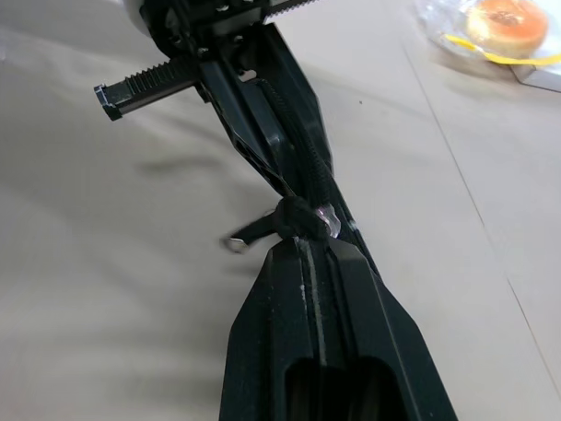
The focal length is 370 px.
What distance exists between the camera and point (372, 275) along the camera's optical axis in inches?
2.79

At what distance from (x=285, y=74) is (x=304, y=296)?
108 millimetres

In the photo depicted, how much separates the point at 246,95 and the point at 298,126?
0.080 feet

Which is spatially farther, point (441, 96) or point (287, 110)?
point (441, 96)

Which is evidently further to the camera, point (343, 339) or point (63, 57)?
point (63, 57)

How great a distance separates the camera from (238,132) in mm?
135

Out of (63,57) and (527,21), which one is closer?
(63,57)

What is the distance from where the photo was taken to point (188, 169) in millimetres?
230

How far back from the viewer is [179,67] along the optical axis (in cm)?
15.1

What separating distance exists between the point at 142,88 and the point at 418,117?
290 mm

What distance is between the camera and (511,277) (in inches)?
11.65

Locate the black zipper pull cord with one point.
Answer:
(298, 218)

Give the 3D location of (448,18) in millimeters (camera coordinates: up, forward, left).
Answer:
(241, 456, -211)

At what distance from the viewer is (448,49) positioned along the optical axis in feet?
1.471

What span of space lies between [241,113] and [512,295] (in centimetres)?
26.8

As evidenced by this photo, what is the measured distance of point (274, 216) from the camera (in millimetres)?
106

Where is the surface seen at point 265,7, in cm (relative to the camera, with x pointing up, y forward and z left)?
(8.1, 14.4, 0.6)

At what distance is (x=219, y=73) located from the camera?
0.144 metres
